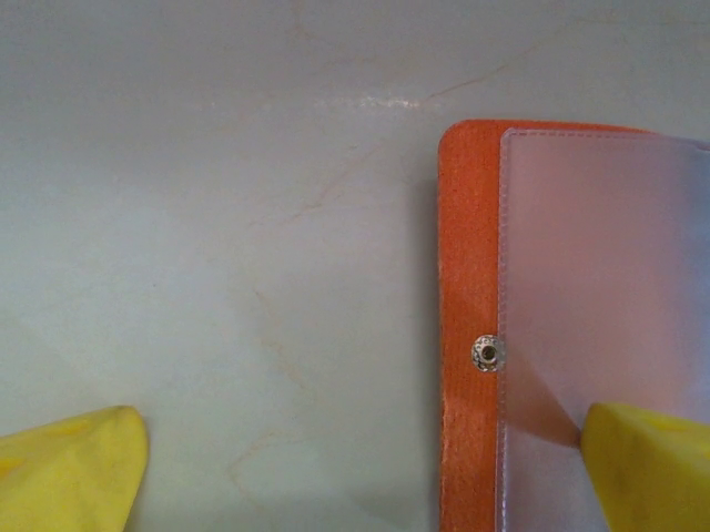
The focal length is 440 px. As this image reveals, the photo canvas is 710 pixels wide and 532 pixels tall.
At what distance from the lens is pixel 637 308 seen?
95mm

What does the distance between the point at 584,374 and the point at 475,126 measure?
0.06 metres

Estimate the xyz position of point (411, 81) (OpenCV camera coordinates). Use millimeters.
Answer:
(14, -48, 113)

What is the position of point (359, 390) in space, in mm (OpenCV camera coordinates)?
(1, 29, 102)

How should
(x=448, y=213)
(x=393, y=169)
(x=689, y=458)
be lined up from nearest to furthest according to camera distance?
(x=689, y=458), (x=448, y=213), (x=393, y=169)

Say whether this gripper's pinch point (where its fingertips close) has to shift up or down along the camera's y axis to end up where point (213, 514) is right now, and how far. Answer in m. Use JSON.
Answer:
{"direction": "down", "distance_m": 0.020}

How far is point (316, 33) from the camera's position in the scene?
0.11 m

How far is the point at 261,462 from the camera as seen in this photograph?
9.7cm

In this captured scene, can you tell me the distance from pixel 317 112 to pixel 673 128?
0.10 metres

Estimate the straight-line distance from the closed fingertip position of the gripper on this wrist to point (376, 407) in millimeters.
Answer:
9

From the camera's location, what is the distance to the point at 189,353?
9.8 centimetres

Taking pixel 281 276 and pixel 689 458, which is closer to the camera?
pixel 689 458

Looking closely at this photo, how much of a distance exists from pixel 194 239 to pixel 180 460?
0.162ft

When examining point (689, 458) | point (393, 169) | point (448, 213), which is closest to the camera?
point (689, 458)

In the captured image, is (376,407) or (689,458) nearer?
(689,458)

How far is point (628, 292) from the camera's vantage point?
95 millimetres

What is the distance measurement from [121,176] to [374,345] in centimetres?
7.1

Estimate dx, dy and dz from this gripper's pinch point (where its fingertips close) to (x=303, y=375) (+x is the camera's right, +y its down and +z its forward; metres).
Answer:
(-0.014, -0.010, 0.007)

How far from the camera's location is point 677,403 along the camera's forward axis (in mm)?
96

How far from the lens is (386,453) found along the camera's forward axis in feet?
0.33

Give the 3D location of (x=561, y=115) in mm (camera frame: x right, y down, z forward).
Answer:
(56, -40, 117)

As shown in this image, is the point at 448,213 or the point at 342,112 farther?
the point at 342,112

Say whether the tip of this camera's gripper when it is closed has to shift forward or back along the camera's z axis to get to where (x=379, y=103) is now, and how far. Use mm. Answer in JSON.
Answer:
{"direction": "forward", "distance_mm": 17}

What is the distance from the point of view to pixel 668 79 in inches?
4.81

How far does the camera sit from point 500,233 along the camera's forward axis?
0.296 ft

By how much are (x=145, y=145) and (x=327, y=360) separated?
66mm
